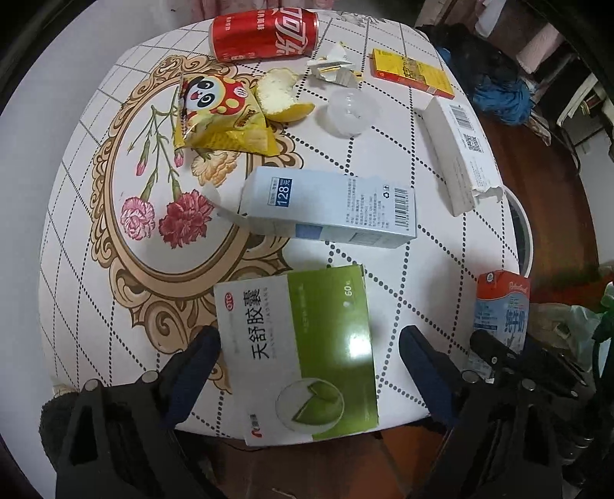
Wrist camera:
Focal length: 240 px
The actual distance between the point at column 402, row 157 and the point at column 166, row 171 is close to 20.6 cm.
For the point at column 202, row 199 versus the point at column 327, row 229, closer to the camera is the point at column 327, row 229.
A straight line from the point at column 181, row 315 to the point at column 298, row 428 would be 11.5 cm long.
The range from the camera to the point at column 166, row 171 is 16.7 cm.
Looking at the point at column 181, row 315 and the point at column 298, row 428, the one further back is the point at column 181, row 315.
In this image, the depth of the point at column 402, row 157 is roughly 18.0 cm.
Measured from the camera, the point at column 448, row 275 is 16.9 cm away.
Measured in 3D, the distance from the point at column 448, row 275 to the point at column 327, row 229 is 11.0 cm.
